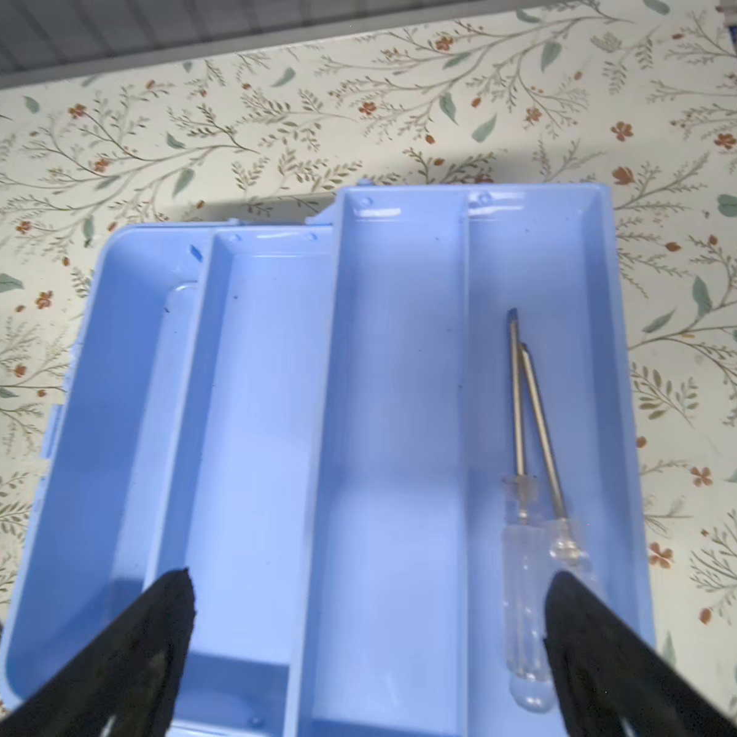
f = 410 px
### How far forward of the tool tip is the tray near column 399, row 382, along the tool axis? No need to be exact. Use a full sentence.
The forward distance from the fingertips along the approach axis to the tray near column 399, row 382 is 4 inches.

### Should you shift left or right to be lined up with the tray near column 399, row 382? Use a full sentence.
Horizontally, the tray near column 399, row 382 is offset from the gripper to the right.

